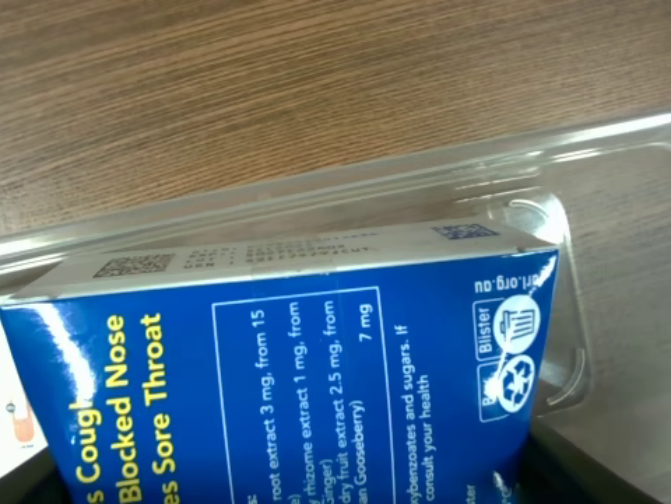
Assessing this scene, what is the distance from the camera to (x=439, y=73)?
0.718ft

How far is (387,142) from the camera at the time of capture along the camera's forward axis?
214mm

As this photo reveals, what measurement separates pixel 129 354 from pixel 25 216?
167mm

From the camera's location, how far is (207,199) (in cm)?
20.1

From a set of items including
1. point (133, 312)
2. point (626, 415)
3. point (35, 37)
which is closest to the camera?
point (133, 312)

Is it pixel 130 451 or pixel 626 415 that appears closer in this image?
pixel 130 451

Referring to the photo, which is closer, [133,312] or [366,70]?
[133,312]

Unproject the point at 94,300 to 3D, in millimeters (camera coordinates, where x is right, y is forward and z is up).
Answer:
(-33, 61, -7)

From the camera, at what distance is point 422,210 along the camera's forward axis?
21.6cm

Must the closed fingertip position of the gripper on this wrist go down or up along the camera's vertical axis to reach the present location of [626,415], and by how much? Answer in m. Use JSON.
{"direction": "down", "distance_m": 0.048}

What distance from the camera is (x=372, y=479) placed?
0.07 m

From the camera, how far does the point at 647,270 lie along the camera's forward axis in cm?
23.4

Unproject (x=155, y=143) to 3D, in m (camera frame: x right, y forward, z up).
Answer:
(-0.080, 0.198, 0.048)

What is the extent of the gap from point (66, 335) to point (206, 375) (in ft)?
0.07

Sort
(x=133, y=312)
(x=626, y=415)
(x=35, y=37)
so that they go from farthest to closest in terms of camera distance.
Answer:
(x=626, y=415) > (x=35, y=37) > (x=133, y=312)

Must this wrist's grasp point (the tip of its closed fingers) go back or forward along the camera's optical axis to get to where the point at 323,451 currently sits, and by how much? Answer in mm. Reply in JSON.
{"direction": "back", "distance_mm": 28}

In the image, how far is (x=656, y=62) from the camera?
238 millimetres

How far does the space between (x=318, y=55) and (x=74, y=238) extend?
0.448 ft

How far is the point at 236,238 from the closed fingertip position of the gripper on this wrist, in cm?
12.1

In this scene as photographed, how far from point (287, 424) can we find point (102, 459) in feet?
0.09

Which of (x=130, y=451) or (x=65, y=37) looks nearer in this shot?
(x=130, y=451)

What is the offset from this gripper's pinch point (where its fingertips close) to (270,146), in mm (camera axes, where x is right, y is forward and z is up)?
(-25, 110, 82)

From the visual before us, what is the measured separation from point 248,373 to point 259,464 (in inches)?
0.56

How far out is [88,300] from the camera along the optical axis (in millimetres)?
61

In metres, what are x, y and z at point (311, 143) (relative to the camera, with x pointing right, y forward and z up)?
(-0.012, 0.208, 0.050)

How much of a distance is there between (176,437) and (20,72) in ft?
0.66

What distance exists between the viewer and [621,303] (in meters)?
0.23
